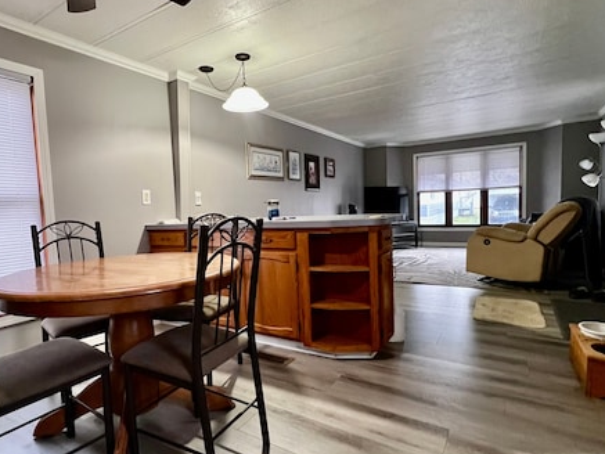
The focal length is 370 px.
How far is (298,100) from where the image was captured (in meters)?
4.52

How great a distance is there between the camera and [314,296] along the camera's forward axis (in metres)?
2.56

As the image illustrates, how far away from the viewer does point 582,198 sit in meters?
4.32

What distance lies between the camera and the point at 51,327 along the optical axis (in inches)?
66.2

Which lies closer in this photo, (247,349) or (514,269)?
(247,349)

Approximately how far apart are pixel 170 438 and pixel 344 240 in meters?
1.53

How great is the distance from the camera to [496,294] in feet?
13.2

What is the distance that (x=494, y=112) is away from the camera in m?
5.70

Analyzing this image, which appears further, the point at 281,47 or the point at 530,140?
the point at 530,140

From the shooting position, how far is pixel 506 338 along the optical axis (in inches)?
109

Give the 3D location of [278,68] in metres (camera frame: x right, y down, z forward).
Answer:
(-0.24, -1.49, 3.46)

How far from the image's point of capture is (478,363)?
2.35 meters

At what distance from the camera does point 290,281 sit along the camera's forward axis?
2.50 m

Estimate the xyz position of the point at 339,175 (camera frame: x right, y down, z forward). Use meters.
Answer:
(0.67, -0.97, 6.99)

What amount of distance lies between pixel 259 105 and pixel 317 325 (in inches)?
68.1

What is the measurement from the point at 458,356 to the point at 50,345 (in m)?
2.31

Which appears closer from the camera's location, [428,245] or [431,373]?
[431,373]

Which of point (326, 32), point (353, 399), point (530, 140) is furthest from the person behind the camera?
point (530, 140)

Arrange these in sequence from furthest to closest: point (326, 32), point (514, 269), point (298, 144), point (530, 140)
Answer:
point (530, 140) → point (298, 144) → point (514, 269) → point (326, 32)

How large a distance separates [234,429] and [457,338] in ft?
6.01

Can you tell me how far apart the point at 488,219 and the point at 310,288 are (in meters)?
6.28

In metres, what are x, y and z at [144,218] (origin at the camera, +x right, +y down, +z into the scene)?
(-1.43, -0.08, 3.18)

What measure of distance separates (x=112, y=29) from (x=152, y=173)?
3.85 feet
